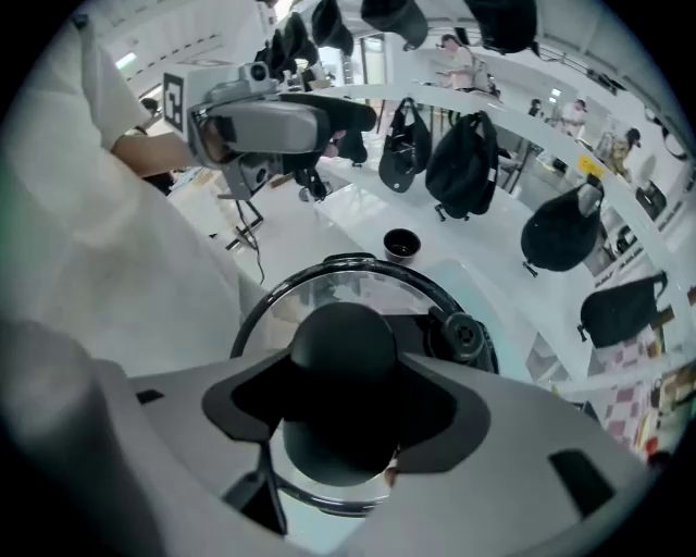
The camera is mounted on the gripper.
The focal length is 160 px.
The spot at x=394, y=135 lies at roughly 402 mm from the camera.
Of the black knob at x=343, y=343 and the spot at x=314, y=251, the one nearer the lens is the black knob at x=343, y=343.
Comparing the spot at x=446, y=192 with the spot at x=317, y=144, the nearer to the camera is the spot at x=317, y=144.
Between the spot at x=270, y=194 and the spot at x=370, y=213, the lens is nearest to the spot at x=370, y=213.
